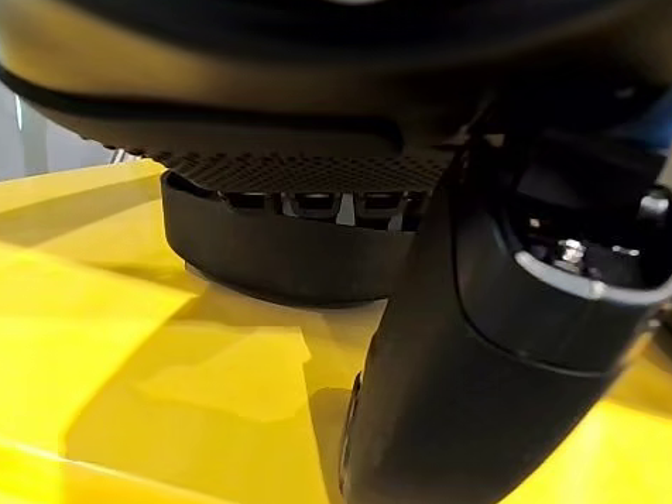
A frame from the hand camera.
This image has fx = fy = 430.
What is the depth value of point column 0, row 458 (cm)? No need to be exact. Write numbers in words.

eleven centimetres

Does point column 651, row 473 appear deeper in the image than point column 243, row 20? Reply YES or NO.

YES

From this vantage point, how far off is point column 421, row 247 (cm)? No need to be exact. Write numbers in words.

seven centimetres

